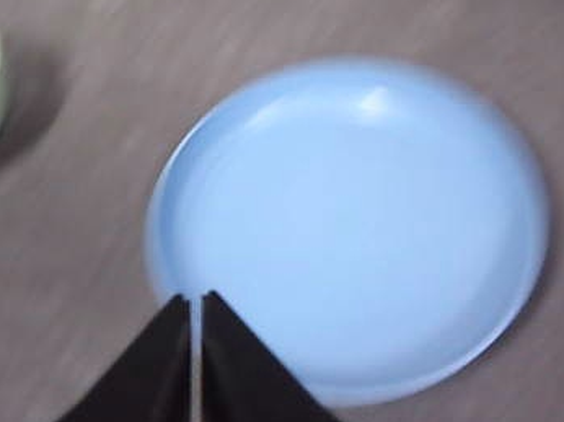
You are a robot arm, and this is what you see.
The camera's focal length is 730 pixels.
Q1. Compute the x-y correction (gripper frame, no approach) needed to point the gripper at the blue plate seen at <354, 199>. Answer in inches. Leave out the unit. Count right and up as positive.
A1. +3.6, -4.3

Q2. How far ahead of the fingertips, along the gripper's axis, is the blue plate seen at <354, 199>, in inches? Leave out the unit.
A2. 10.7

